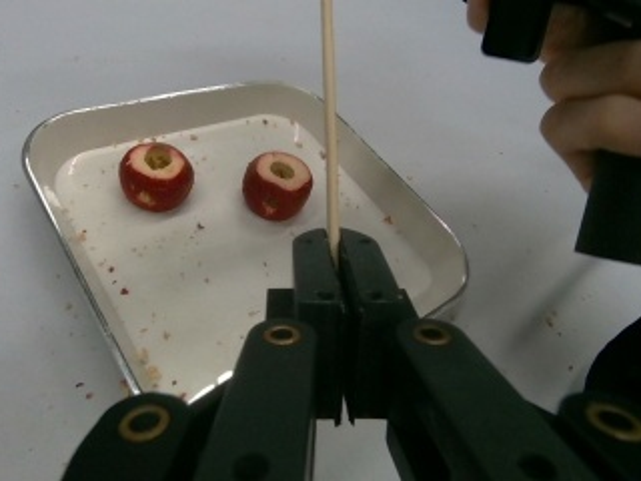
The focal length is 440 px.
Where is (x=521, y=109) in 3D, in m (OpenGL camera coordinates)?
(0.160, 0.105, -0.360)

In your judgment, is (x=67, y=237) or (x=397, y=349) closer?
(x=397, y=349)

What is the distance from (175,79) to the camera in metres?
0.242

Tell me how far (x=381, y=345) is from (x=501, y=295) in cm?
16.3

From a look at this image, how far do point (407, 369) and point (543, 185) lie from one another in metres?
0.272

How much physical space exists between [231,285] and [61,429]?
7.3cm

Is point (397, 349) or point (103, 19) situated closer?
point (397, 349)

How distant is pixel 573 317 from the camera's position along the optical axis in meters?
0.225

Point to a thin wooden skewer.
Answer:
(327, 121)

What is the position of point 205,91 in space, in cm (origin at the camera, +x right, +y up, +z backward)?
(-5.7, 7.4, -21.1)

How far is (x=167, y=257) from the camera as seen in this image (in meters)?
0.166

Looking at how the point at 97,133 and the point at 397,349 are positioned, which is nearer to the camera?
the point at 397,349

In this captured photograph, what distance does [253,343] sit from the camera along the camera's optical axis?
0.220 feet

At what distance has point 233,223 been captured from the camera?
187 mm

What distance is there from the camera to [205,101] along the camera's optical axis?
0.702 ft

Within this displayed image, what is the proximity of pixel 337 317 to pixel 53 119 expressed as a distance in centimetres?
15.7

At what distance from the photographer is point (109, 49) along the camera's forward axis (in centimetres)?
23.9

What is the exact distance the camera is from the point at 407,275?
0.664 ft
